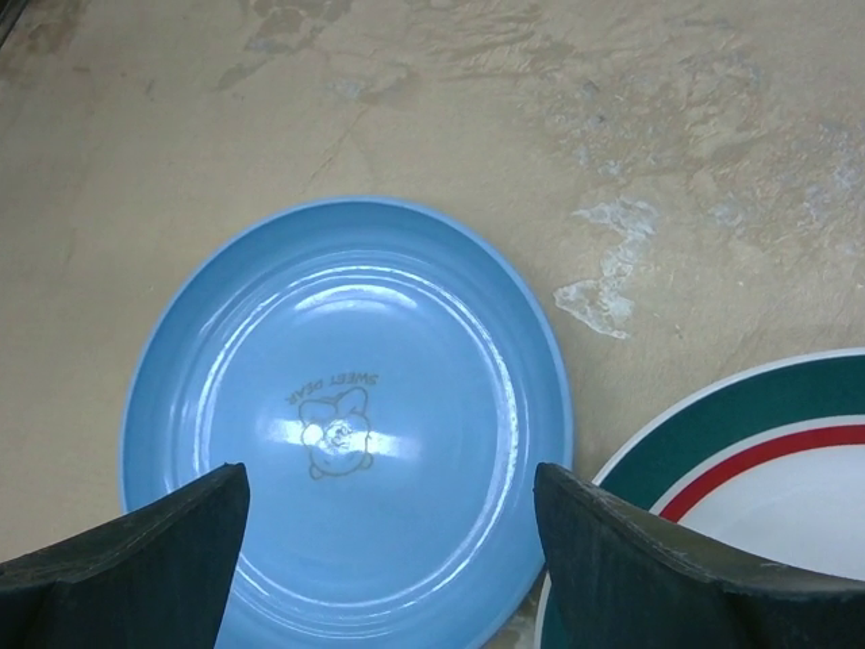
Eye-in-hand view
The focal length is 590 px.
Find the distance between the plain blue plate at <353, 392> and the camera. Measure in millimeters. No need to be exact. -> 258 mm.
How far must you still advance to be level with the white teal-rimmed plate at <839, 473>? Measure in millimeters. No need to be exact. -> 17 mm.
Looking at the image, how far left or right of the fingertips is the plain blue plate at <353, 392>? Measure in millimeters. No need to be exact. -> Left 15 mm.
